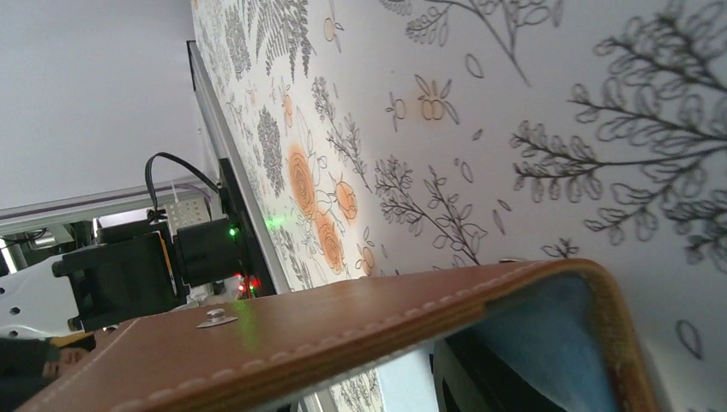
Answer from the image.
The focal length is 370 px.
[request] Estimate the left/right move needed to align the gripper with the brown card holder located at [306, 336]. In centimetres, please. Answer in JSON. Use signs: + is right.
[reply] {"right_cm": -1.0}
[request] Given the wrist camera frame, should the end effector be moved up or down to point directly at the brown card holder located at [306, 336]? Answer in JSON.
[reply] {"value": "up"}
